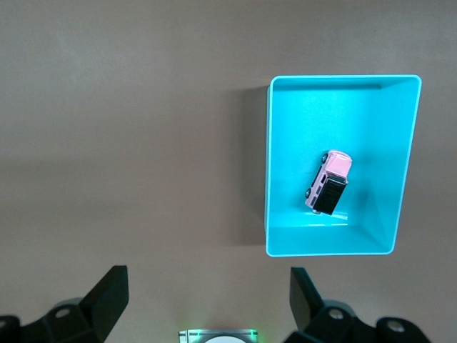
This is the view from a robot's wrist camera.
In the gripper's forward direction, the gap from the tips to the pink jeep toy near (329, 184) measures 33.2 cm.
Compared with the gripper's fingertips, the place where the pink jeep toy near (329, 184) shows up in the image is higher.
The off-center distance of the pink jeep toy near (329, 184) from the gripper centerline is 19.2 cm right.
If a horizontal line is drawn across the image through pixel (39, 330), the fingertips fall above it.
